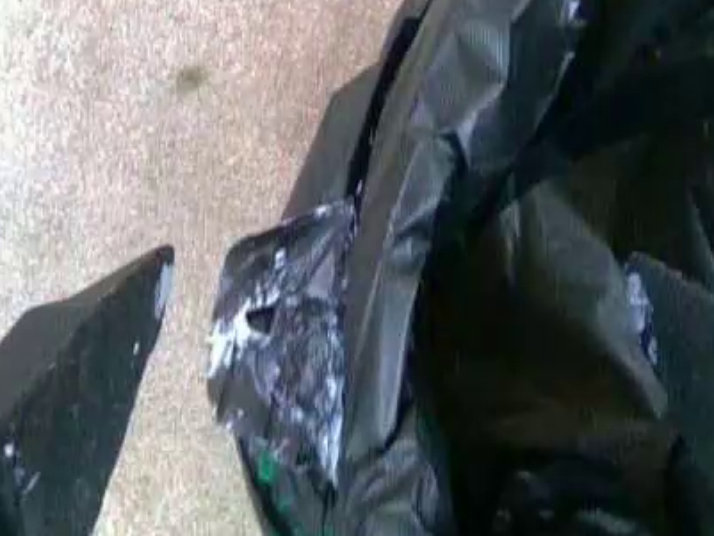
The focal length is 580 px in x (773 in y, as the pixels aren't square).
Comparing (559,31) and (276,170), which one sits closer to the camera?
(559,31)

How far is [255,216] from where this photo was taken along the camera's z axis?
39.4 centimetres

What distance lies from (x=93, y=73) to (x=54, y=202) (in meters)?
0.065

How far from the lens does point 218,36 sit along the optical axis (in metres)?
0.385

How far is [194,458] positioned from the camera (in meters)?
0.383

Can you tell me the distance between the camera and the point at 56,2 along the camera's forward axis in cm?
35.1

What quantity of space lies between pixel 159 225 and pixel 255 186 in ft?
0.218

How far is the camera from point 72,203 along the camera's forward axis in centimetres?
35.6

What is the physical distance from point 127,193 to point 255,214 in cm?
8.3

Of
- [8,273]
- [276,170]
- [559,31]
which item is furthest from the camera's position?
[276,170]

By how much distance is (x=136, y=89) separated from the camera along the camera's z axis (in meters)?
0.368

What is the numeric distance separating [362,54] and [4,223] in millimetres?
251

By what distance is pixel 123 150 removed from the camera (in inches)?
14.40

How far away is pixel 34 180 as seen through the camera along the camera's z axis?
349 mm

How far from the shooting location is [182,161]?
1.240 feet

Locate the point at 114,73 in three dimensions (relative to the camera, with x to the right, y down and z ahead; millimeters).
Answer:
(-155, -93, 363)

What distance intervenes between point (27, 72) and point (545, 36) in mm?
326

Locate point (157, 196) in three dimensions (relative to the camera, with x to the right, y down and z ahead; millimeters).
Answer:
(-130, -35, 373)

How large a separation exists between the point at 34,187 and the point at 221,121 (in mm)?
120

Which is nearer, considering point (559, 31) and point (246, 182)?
point (559, 31)

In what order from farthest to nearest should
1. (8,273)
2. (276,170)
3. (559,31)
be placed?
(276,170) → (8,273) → (559,31)

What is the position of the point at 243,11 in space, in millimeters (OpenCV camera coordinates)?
(-78, -131, 390)
